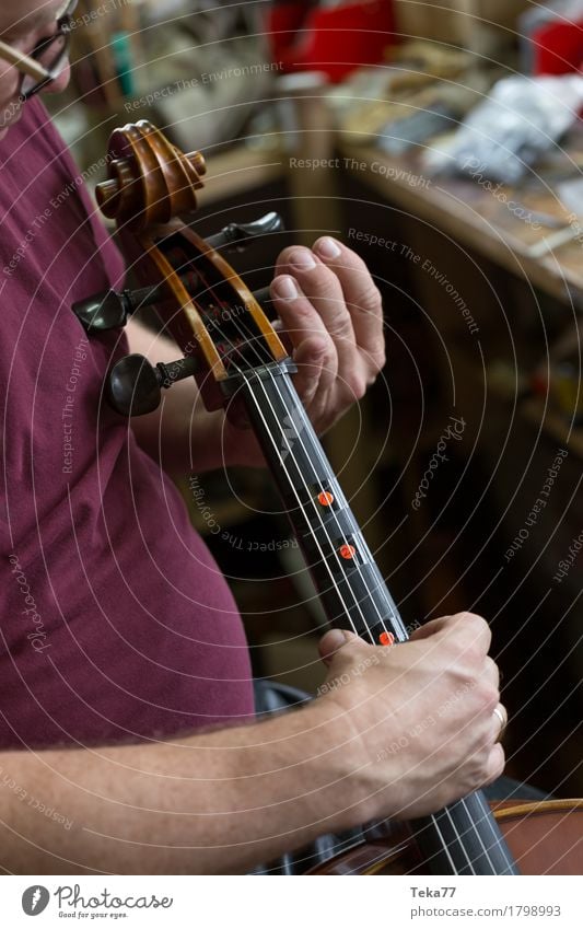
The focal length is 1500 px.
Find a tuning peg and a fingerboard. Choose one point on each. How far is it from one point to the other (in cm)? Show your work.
Tuning peg: at (114, 306), depth ≈ 114.7 cm
Fingerboard: at (353, 590), depth ≈ 108.9 cm
Gap across the image ≈ 27.8 cm
Depth gap = 114.7 - 108.9 = 5.8 cm
Distance = sqrt(gap across the image^2 + depth gap^2) = sqrt(27.8^2 + 5.8^2) = 28.4 cm
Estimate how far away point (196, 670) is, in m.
1.206
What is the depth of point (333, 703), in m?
1.016
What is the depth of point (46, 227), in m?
1.168
